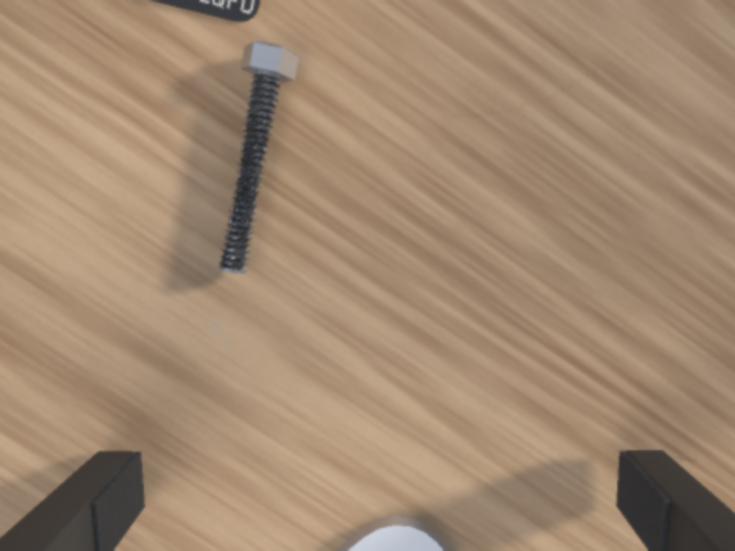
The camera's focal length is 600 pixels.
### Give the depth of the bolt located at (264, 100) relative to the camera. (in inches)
About 3.9 inches from the camera.

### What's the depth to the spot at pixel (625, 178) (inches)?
Maybe 4.2 inches.

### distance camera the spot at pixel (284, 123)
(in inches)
4.1 inches or so.

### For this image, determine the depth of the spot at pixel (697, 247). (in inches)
I'd estimate 4.2 inches.

